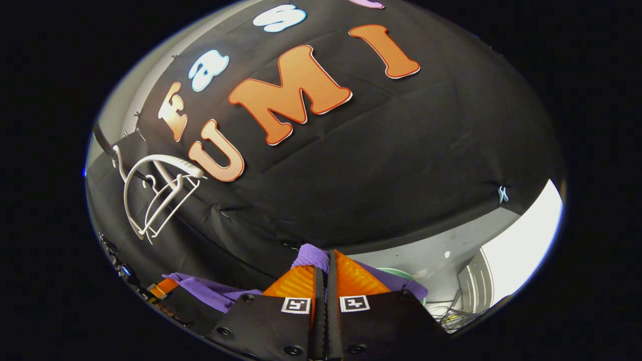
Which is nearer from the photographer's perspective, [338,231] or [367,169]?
[367,169]

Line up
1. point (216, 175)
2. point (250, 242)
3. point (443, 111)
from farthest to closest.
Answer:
point (250, 242), point (216, 175), point (443, 111)

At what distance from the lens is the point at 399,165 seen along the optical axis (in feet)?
2.08

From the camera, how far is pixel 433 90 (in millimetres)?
424

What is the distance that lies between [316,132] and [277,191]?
0.36 m

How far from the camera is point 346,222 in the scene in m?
0.86

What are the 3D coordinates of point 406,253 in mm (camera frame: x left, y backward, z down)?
(-645, -987, 622)

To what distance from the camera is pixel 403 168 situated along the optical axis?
64.1 centimetres

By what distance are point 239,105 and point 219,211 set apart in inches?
29.80

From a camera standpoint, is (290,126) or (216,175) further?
(216,175)

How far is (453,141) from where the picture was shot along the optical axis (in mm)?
526

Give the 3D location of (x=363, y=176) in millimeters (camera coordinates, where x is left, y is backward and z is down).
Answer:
(-183, -677, -18)

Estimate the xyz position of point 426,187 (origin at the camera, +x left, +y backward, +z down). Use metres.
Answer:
(-0.531, -0.695, 0.037)

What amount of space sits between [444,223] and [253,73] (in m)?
1.46

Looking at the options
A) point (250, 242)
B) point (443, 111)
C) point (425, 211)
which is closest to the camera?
point (443, 111)

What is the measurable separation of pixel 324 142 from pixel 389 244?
3.230 ft

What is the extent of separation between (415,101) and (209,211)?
1265 millimetres

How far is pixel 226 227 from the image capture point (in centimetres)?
85.9

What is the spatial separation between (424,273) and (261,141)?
131.7cm

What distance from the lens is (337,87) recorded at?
1.552 ft

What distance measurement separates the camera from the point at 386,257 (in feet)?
3.45

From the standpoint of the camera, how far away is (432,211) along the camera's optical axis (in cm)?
80.4

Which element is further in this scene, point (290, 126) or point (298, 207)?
point (298, 207)
